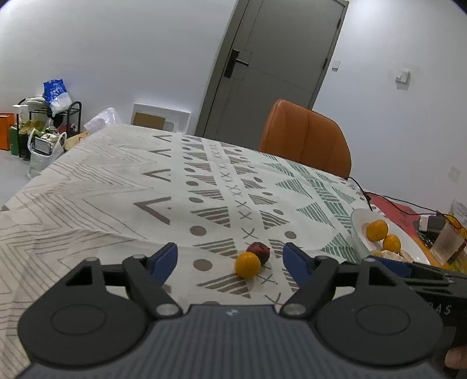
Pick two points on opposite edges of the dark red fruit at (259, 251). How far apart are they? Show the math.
Real size ≈ 2.5 cm
Opposite edges: (251, 243), (268, 259)
Size in pixels = √((268 − 251)² + (259 − 243)²) = 23 px
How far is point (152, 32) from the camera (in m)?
1.185
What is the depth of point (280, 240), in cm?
26.9
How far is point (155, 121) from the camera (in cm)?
152.2
